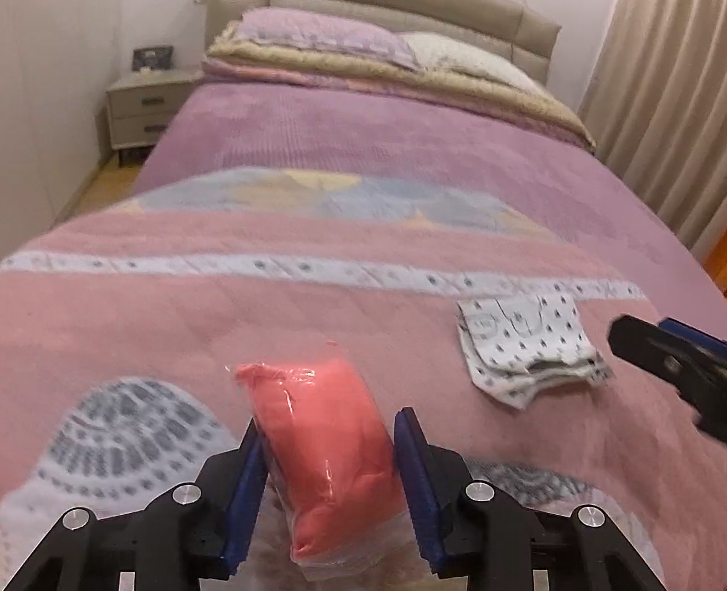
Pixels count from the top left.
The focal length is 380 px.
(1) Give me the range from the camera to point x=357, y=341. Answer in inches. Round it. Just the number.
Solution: 7
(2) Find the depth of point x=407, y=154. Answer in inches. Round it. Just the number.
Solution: 33
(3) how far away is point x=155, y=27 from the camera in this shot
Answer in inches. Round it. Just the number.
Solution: 56
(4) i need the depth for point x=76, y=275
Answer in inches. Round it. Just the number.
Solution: 6
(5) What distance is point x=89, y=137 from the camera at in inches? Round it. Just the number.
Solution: 53
